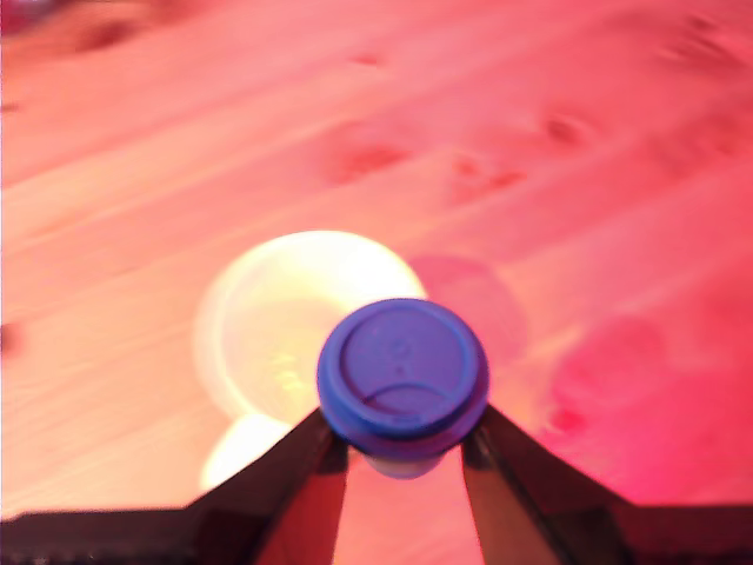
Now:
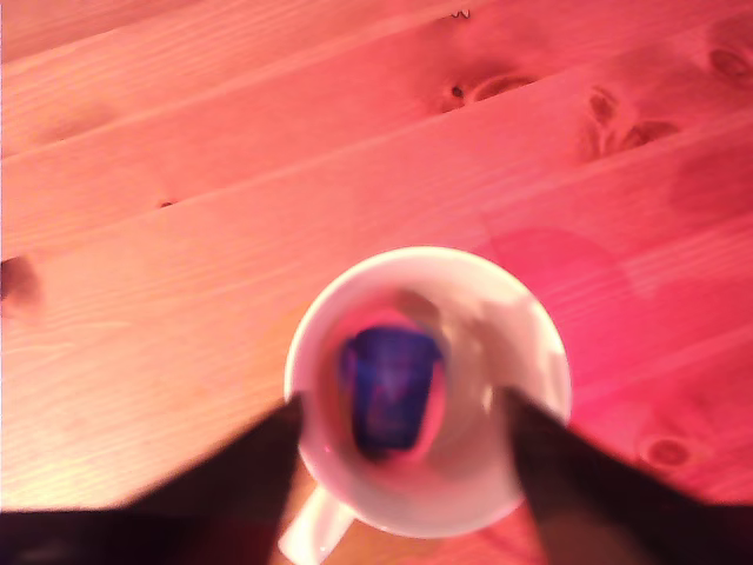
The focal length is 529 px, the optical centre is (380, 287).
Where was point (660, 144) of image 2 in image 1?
[514, 187]
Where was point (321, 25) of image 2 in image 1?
[247, 136]
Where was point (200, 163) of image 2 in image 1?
[151, 238]
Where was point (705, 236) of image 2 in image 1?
[560, 248]
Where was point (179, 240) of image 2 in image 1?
[131, 297]
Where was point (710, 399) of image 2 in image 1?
[588, 373]
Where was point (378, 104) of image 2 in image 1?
[292, 183]
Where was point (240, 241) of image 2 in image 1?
[182, 292]
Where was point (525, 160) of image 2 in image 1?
[410, 209]
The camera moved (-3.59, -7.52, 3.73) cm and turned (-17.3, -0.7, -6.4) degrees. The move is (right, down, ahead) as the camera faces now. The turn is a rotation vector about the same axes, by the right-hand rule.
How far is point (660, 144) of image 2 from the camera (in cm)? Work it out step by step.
In image 1: (514, 187)
Lens distortion: small
Without the rotation = (514, 187) rotated by (17.3, 0.7, 6.4) degrees = (557, 24)
Parallax in y = 24 − 144 = -120 px
Pixels from centre = 24 − 287 = -263 px
Depth = (focal length × move down − pixels from centre × move ahead) / parallax = (529 × (-7.52) − (-263) × 3.73) / (-120) = (-3978.08 − (-980.99)) / (-120) = -2997.09 / (-120) = 25.0 cm
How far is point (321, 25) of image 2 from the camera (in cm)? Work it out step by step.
In image 1: (247, 136)
Lens distortion: small
Without the rotation = (247, 136) rotated by (17.3, 0.7, 6.4) degrees = (264, -75)
Parallax in y = -75 − 25 = -100 px
Pixels from centre = -75 − 287 = -362 px
Depth = (focal length × move down − pixels from centre × move ahead) / parallax = (529 × (-7.52) − (-362) × 3.73) / (-100) = (-3978.08 − (-1350.26)) / (-100) = -2627.82 / (-100) = 26.3 cm
